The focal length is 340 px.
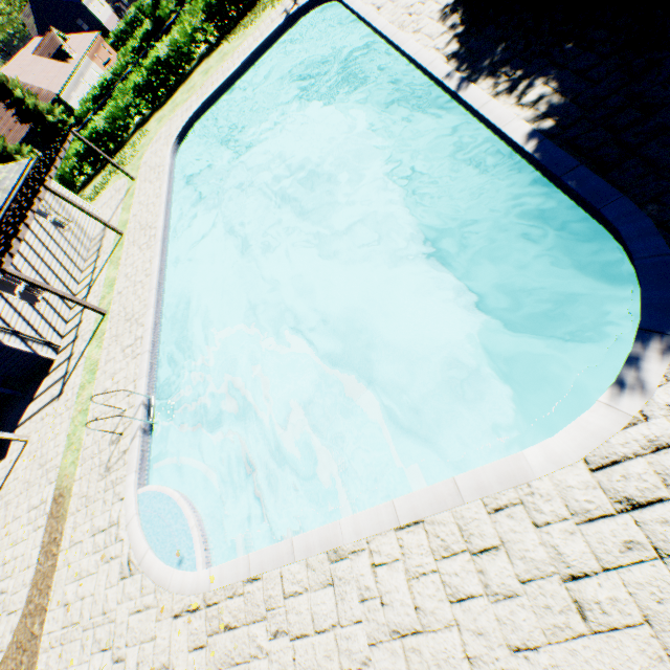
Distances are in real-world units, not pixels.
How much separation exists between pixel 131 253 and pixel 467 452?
14017 millimetres

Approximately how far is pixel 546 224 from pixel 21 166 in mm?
22061

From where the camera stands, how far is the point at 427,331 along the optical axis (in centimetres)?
741

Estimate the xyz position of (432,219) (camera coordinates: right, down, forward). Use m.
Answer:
(2.58, -3.05, 8.84)

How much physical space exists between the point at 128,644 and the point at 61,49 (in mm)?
61900

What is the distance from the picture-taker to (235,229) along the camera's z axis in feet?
50.2

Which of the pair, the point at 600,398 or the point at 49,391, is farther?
the point at 49,391

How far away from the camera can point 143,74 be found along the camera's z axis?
69.9 ft

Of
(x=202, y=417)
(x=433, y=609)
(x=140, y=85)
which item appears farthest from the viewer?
(x=140, y=85)

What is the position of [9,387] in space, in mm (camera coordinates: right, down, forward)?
(-13668, 2223, 14086)

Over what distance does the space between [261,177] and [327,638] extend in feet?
56.1

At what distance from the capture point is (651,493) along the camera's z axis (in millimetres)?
3133

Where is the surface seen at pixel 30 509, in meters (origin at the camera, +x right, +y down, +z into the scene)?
(-8.50, 4.87, 9.36)

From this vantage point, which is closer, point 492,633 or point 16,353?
point 492,633

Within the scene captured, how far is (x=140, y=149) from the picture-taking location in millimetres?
20141

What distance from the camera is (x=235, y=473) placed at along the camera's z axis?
6.99 meters

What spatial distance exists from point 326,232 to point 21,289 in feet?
40.8

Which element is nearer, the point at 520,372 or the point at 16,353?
the point at 520,372

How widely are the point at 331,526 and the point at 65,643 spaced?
643cm

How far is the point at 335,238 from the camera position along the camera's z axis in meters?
10.8

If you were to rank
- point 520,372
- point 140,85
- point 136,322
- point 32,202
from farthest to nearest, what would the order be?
point 140,85, point 32,202, point 136,322, point 520,372

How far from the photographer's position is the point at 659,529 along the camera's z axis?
302 cm

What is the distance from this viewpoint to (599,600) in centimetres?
304
